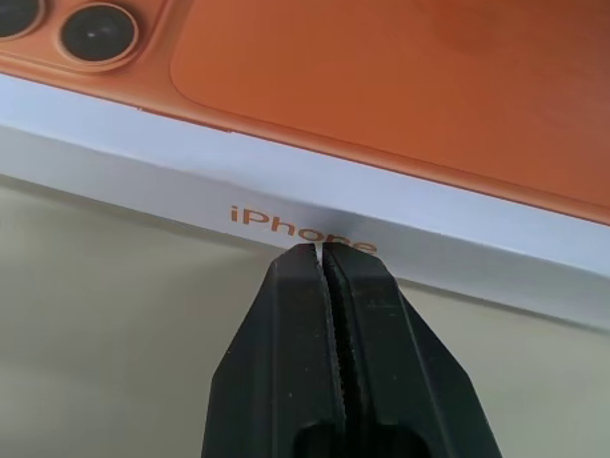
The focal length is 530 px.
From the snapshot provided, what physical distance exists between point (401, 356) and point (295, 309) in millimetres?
15

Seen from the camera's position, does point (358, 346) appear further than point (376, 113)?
No

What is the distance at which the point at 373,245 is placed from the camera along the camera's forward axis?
0.096 m

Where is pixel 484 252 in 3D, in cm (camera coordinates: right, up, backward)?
(3.0, -0.4, -9.1)

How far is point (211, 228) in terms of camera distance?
103 mm

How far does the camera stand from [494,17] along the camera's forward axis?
10.6cm

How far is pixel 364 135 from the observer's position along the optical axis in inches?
3.63

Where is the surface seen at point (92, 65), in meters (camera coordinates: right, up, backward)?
(-0.038, 0.029, -0.091)

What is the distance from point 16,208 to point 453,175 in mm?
91

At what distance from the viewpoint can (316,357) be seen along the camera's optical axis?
64 millimetres

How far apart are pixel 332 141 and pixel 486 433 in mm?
51

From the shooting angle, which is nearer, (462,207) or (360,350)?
(360,350)

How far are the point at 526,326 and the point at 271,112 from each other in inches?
2.94

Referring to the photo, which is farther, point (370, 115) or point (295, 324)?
point (370, 115)

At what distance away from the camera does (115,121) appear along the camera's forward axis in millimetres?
88

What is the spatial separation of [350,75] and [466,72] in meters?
0.022

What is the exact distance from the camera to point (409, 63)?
9.9 cm

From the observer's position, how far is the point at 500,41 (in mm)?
104

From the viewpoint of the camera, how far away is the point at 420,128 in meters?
0.094

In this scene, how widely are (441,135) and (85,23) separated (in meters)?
0.068

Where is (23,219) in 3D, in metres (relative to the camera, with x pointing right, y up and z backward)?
(-0.061, 0.002, -0.110)
